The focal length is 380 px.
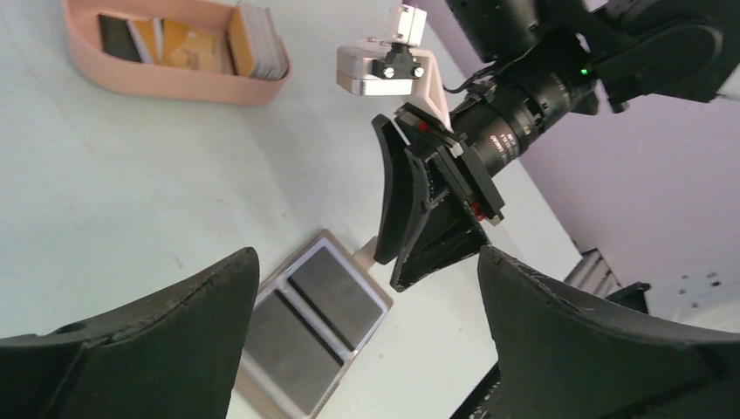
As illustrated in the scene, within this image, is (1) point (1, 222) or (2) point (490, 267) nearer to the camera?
(2) point (490, 267)

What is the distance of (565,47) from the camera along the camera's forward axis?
0.24 metres

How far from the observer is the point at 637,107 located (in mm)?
626

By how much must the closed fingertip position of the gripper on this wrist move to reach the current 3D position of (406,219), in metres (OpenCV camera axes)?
(0.029, -0.011, 0.152)

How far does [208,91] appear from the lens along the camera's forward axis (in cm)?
35.3

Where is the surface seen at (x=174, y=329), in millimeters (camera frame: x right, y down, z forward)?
(-45, 27, 85)

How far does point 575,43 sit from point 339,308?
272 mm

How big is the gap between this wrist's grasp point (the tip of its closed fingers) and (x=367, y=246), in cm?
25.2

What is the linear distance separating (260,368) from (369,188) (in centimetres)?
23.9

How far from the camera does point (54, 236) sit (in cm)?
25.0

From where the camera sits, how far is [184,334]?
0.295 feet

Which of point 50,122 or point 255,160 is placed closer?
point 50,122

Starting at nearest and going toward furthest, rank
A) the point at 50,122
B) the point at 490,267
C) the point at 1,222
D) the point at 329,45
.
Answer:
1. the point at 490,267
2. the point at 1,222
3. the point at 50,122
4. the point at 329,45

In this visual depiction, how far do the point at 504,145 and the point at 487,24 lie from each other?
7.7 cm

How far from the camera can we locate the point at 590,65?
243mm

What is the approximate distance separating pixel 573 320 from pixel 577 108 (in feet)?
0.79

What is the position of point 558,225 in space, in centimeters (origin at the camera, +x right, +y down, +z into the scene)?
(34.4, 2.7, 69.0)

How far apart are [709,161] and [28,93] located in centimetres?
85.0

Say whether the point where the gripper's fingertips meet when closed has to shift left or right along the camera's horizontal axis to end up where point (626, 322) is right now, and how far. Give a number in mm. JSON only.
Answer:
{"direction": "right", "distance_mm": 52}

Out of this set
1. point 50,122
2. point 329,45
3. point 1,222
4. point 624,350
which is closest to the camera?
point 624,350

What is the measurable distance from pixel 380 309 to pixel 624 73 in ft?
0.88

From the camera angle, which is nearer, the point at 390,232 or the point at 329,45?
the point at 390,232

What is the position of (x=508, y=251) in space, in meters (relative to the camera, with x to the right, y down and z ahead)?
(0.203, 0.061, 0.556)

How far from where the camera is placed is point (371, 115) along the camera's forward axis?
517mm

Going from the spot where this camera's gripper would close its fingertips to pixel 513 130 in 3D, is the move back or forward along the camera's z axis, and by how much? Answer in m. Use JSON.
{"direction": "forward", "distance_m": 0.100}

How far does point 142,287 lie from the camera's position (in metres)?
0.27

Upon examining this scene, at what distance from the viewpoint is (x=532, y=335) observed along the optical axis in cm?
10.0
